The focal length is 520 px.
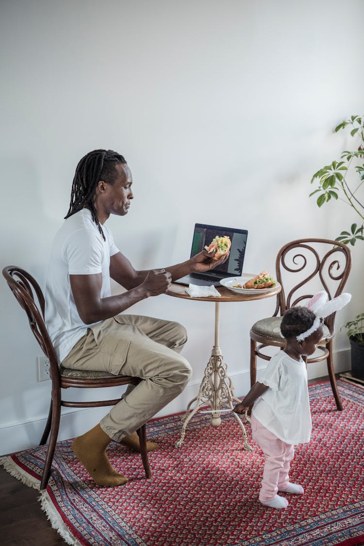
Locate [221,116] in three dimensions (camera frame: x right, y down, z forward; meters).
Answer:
(0.21, -0.85, 2.82)

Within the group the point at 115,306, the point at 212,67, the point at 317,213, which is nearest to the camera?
the point at 115,306

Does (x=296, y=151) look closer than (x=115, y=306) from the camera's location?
No

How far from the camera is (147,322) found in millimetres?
2459

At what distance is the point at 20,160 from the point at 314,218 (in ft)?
6.11

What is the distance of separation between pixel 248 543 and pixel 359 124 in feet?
8.43

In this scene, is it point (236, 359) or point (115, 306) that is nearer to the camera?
point (115, 306)

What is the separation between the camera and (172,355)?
2.13 metres

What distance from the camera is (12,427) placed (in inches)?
96.2

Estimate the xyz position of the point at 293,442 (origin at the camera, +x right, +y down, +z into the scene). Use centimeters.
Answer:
(42, 64, 195)

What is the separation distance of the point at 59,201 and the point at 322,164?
5.64 feet

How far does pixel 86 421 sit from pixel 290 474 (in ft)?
3.42

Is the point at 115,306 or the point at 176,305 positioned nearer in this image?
the point at 115,306

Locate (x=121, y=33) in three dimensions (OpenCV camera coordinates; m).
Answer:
(-0.29, -1.14, 2.47)

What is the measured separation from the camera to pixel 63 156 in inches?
94.8

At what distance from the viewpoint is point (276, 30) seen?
2.94 m

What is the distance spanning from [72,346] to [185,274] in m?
0.67

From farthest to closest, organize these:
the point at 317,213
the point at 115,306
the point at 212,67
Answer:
the point at 317,213, the point at 212,67, the point at 115,306

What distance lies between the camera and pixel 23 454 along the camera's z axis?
95.1 inches

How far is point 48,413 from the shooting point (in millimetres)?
2529

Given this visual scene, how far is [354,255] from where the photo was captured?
11.6 feet

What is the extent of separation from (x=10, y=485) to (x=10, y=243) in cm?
103

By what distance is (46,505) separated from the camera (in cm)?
202
